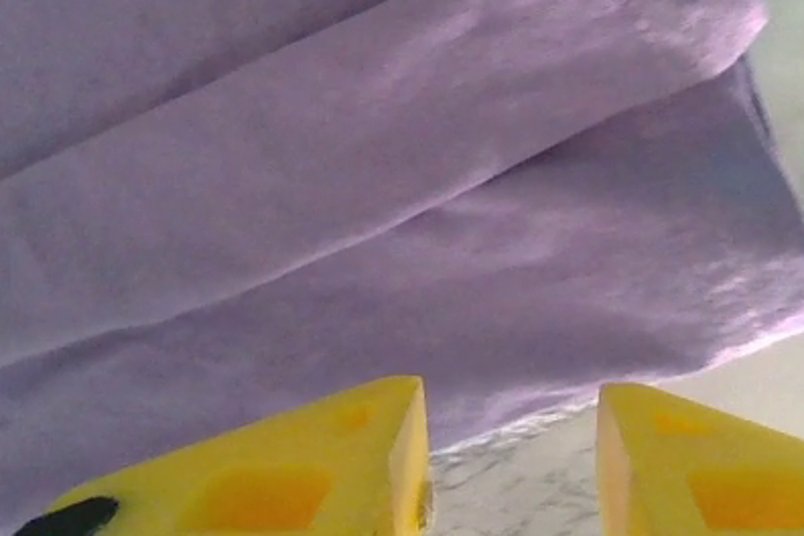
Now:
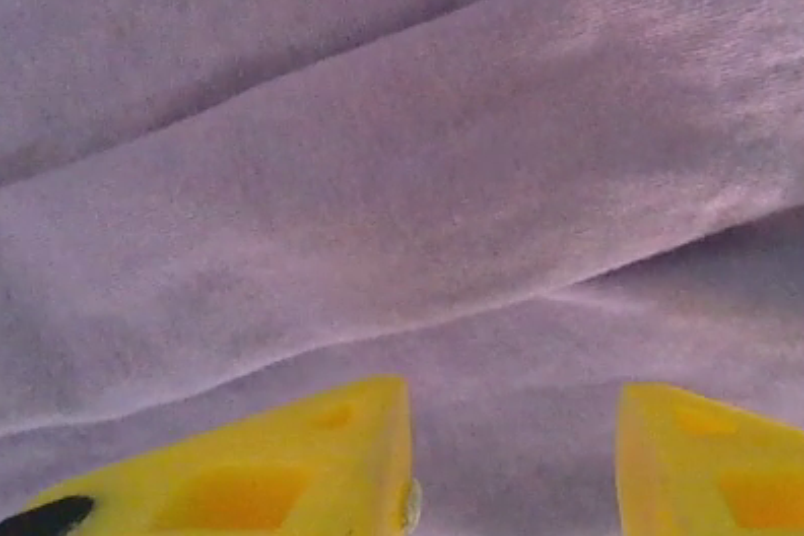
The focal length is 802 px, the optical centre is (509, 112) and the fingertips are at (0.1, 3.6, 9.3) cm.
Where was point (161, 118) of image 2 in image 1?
[180, 84]
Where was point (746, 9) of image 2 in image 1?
out of view
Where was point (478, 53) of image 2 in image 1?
[401, 28]
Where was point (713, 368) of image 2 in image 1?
[569, 251]
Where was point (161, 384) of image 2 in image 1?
[194, 293]
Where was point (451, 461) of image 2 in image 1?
[392, 334]
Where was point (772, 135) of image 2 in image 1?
[600, 64]
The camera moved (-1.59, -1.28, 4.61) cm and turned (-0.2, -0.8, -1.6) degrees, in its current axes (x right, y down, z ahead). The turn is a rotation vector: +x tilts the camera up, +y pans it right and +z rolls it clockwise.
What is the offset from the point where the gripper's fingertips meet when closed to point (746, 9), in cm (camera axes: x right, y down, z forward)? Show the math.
In image 1: out of view, so can't triangulate
Estimated depth ≈ 10.9 cm
Right of the camera = (x − centre x) × depth / focal length = (746 − 509) × 10.9 / 802 = 3.2 cm
Down from the camera = (y − centre y) × depth / focal length = (9 − 112) × 10.9 / 802 = -1.4 cm
From the fingertips = (right, down, depth) − fingertips = (3.2, -1.4, 10.9) − (0.1, 3.6, 9.3) = (3.1, -5.0, 1.6) cm
If I closed now, would that point be between the fingertips? no
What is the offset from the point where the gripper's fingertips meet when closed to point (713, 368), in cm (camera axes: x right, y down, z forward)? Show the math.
In image 1: (569, 251)
Lens distortion: small
Corrected for the turn = (569, 251) rotated by (0.2, 0.8, 1.6) degrees = (576, 250)
Parallax in x = 576 − 713 = -137 px
Pixels from centre = 576 − 509 = 67 px
Depth = (focal length × move right − pixels from centre × move ahead) / parallax = (802 × (-1.59) − 67 × 4.61) / (-137) = (-1275.18 − 308.87) / (-137) = -1584.05 / (-137) = 11.6 cm
Right of the camera = (x − centre x) × depth / focal length = (713 − 509) × 11.6 / 802 = 3.0 cm
Down from the camera = (y − centre y) × depth / focal length = (368 − 112) × 11.6 / 802 = 3.7 cm
From the fingertips = (right, down, depth) − fingertips = (3.0, 3.7, 11.6) − (0.1, 3.6, 9.3) = (2.9, 0.1, 2.3) cm
If I closed now, would that point be between the fingertips? no
